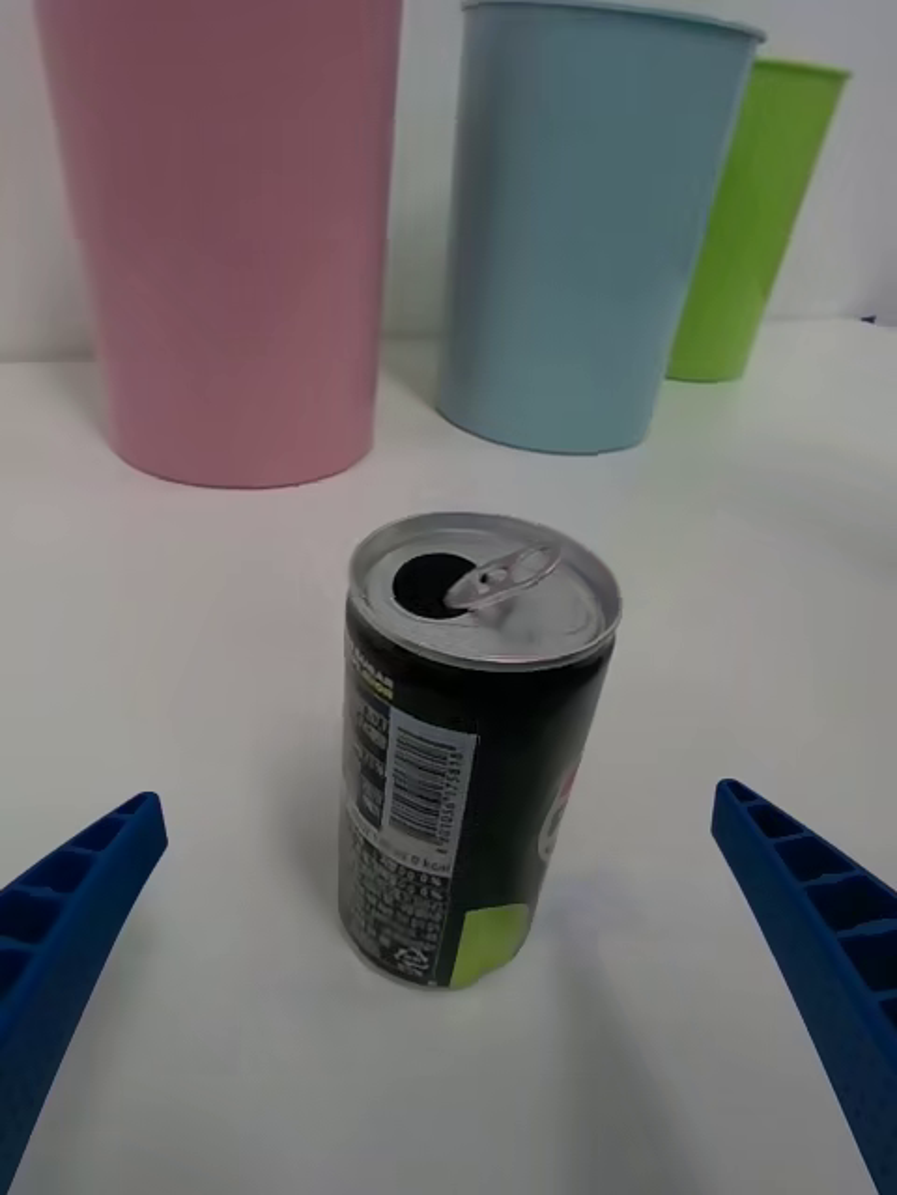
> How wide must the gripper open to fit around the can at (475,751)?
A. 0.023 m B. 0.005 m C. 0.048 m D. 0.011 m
C
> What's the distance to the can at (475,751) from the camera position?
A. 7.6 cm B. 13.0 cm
B
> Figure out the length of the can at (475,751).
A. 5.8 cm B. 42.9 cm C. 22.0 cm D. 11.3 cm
D
